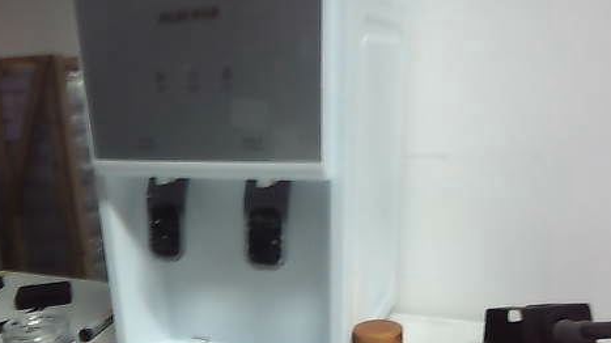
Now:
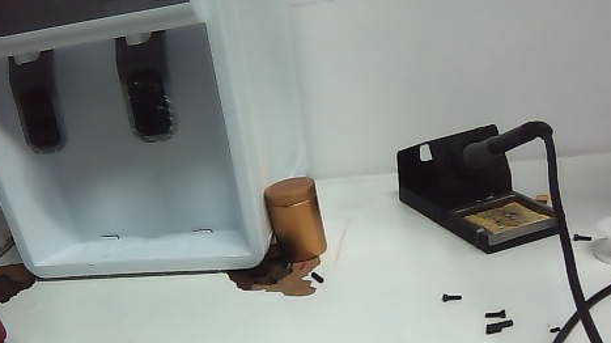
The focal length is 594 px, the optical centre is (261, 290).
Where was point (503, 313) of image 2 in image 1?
out of view
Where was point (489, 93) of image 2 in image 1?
[585, 266]
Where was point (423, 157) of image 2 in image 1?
[511, 319]
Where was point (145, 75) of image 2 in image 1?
[267, 212]
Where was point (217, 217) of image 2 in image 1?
[303, 342]
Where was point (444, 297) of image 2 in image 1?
out of view
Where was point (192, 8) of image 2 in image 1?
[322, 167]
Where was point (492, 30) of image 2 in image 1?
[595, 210]
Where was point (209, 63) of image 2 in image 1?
[326, 212]
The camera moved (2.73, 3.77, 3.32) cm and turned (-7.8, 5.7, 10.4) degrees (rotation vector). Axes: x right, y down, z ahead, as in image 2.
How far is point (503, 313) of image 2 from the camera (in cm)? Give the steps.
Same point in image 1: out of view, so can't triangulate
Estimated depth ≈ 42.2 cm
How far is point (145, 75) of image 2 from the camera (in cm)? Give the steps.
Same point in image 1: (267, 212)
Lens distortion: small
Without the rotation = (267, 212) rotated by (7.8, -5.7, -10.4) degrees = (185, 133)
Parallax in y = 133 - 75 = 58 px
Pixels from centre = 133 - 290 = -157 px
Depth = (focal length × move down - pixels from centre × move ahead) / parallax = (594 × 3.77 - (-157) × 3.32) / 58 = (2239.38 - (-521.24)) / 58 = 2760.62 / 58 = 47.6 cm
